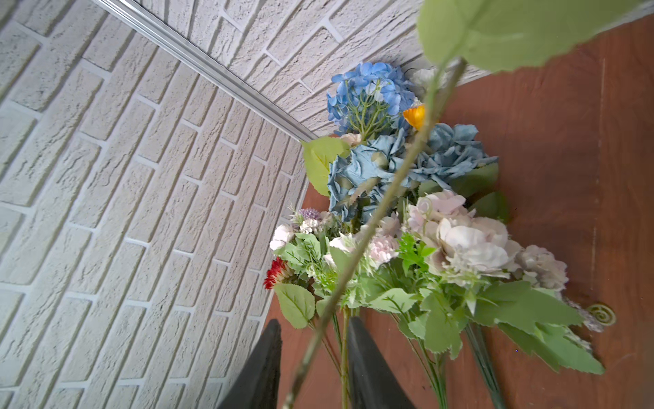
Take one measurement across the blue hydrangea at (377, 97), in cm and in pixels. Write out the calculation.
True size ≈ 15.6 cm
Edges: (327, 110), (409, 90)
Size in pixels = sqrt((409 - 327)^2 + (110 - 90)^2) = 84 px
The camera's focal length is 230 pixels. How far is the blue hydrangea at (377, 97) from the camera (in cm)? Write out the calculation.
Depth = focal length * true size / size in pixels = 230 * 15.6 / 84 = 42.7 cm
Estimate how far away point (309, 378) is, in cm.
39.5
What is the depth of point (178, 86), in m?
0.542
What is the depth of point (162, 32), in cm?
50.6
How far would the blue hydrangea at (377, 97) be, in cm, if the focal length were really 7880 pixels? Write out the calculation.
Depth = focal length * true size / size in pixels = 7880 * 15.6 / 84 = 1463.4 cm
